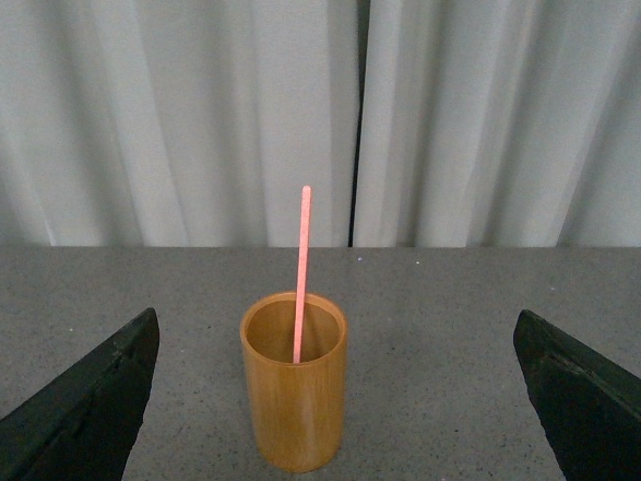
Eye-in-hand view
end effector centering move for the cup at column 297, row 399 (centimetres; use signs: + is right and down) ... -0.5, +19.0
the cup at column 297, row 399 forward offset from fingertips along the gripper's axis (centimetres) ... 12.7
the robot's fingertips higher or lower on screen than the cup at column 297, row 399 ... higher
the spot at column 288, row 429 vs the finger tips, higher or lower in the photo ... lower
